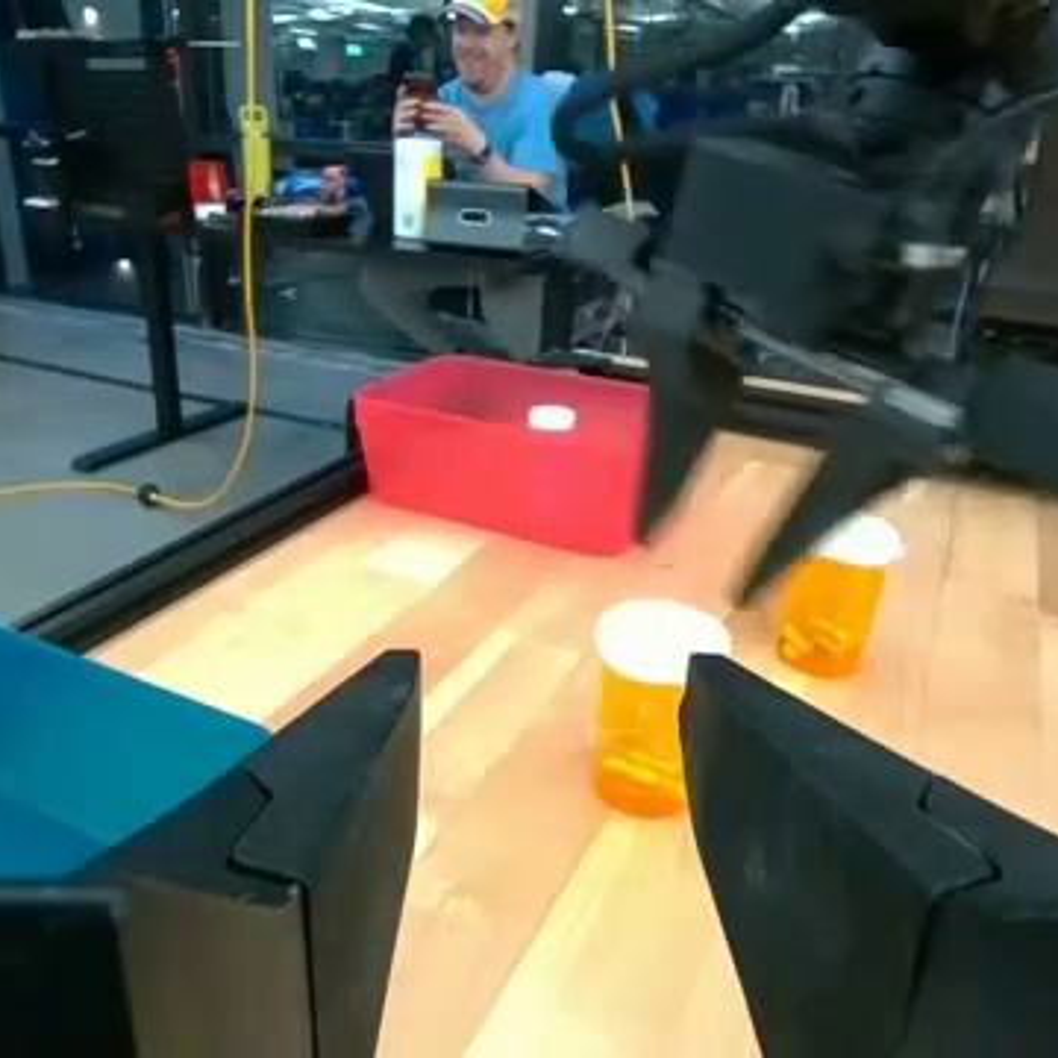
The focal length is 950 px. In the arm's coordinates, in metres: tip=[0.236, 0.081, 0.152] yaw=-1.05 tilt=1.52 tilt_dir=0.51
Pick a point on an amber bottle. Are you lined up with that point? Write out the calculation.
Amber bottle: pixel (653, 706)
Spot straight below the gripper: below the image
Offset right in the image ≈ 0.058 m
Offset up in the image ≈ 0.175 m
Image right, in the arm's axes = (cos(yaw), sin(yaw)) = (cos(-1.05), sin(-1.05)) = (0.498, -0.867)
Image up, in the arm's axes = (-sin(yaw), cos(yaw)) = (0.867, 0.498)
Move = offset right × image right + offset up × image up = 0.058 × (0.498, -0.867) + 0.175 × (0.867, 0.498) = (0.181, 0.037) m
Goal = tip + move = (0.236, 0.081) + (0.181, 0.037) = (0.417, 0.118) m
Distance to move = √(0.181² + 0.037²) = 0.185 m
Lined up (within 0.02 m)? 0.185 ≥ 0.02, so no
